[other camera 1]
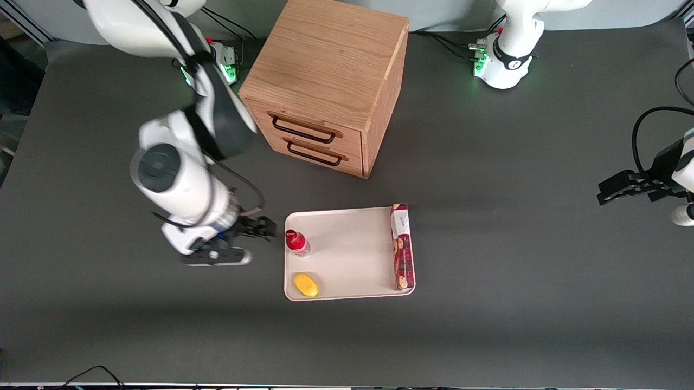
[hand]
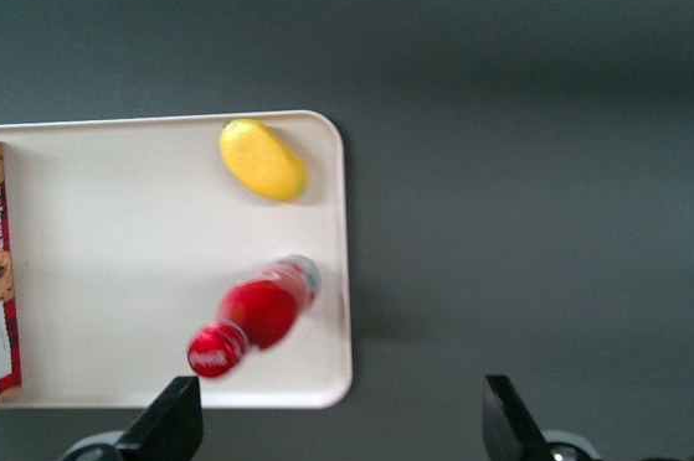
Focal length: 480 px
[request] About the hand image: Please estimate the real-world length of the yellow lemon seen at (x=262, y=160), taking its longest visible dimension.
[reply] 0.081 m
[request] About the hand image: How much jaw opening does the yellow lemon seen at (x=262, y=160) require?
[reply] 0.049 m
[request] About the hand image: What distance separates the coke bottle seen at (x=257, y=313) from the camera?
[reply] 0.291 m
